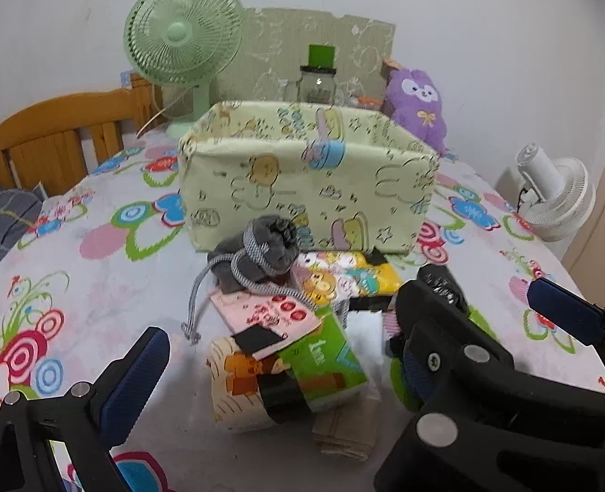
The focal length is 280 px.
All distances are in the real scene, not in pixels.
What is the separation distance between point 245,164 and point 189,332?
0.113 metres

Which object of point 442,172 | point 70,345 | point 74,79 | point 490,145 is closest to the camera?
point 70,345

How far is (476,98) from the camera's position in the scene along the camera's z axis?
587 mm

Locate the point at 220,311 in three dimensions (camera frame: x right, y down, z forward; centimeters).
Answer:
(-4.9, 4.0, 16.3)

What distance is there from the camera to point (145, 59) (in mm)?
346

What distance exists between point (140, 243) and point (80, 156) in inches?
27.46

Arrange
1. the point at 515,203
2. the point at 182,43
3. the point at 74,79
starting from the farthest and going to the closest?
1. the point at 515,203
2. the point at 74,79
3. the point at 182,43

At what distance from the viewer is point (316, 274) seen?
18.3 centimetres

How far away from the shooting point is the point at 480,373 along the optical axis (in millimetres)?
48

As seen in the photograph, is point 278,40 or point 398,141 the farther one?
point 278,40

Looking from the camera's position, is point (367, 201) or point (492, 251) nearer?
point (367, 201)

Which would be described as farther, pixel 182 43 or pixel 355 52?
pixel 355 52

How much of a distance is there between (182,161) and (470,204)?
374mm

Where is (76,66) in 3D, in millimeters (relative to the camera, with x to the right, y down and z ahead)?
(-608, -500, 465)

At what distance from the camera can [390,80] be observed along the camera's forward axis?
21.46 inches

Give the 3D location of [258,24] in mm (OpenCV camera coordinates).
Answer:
(-91, -503, 491)

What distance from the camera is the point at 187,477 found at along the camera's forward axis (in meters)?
0.095

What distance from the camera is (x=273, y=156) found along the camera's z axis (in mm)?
175

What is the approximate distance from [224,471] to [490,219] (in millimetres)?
401

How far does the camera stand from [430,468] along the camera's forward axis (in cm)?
3.4

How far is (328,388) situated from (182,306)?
0.396 feet

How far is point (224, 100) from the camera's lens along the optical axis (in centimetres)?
60.2

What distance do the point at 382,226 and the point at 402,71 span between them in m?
0.524
